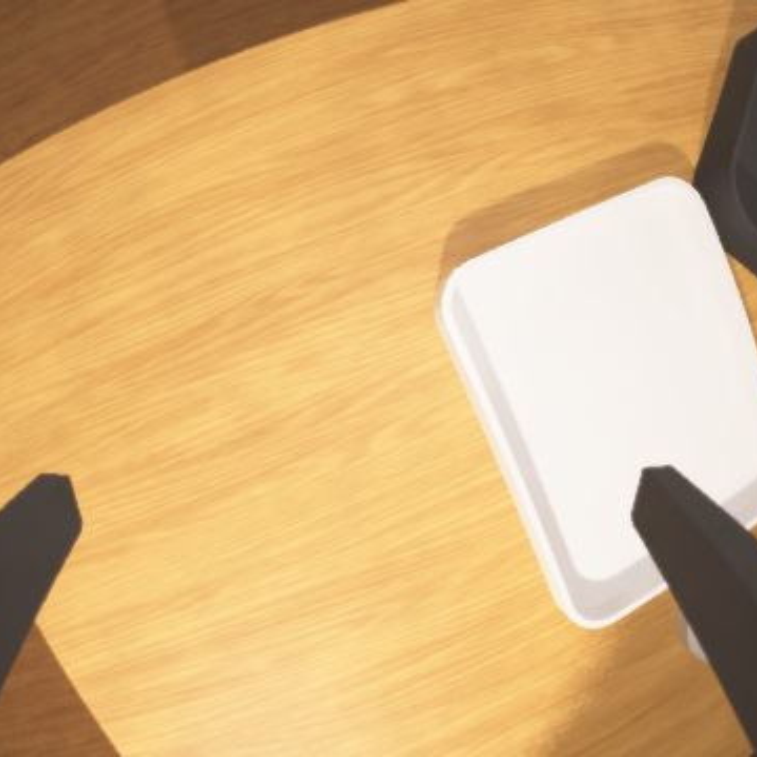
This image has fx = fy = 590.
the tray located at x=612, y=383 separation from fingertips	30 cm
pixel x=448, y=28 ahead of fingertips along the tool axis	31 cm
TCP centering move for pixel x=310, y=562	Left: 3 cm / down: 17 cm
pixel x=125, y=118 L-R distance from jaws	Left: 14 cm
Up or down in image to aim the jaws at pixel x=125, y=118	Up
